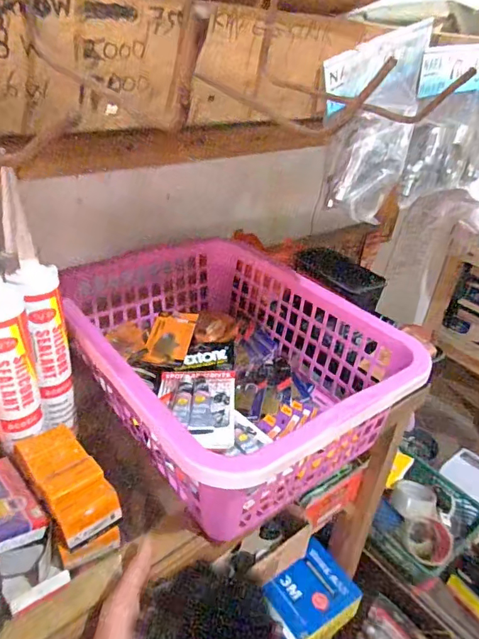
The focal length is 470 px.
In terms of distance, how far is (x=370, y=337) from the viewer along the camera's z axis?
581 millimetres

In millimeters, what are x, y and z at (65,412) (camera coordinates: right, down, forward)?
(-197, 105, 529)

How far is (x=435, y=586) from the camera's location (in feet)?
2.959

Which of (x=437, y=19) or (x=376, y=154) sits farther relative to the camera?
(x=437, y=19)

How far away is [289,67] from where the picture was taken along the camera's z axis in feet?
1.274

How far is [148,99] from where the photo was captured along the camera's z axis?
32.6cm

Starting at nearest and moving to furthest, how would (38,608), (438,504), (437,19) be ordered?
(38,608)
(437,19)
(438,504)

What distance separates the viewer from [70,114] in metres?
0.300

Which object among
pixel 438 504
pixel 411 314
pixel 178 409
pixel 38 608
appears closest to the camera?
pixel 38 608

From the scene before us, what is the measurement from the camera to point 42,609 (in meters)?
0.393

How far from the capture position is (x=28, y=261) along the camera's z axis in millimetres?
446

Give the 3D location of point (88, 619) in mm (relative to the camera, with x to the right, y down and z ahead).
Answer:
(-129, 256, 400)

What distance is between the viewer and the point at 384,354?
0.567m

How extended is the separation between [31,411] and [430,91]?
53.4 cm

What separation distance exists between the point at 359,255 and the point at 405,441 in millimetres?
497

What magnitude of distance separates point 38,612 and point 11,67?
40.8 centimetres

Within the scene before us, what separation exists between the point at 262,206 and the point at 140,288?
35.4 cm

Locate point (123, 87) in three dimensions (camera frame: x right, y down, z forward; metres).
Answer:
(-0.077, -0.154, 0.311)

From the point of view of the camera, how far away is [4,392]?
0.437 metres

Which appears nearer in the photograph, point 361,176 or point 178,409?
point 361,176

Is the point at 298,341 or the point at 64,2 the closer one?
the point at 64,2

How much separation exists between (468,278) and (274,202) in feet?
3.143

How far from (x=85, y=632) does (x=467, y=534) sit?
848 millimetres
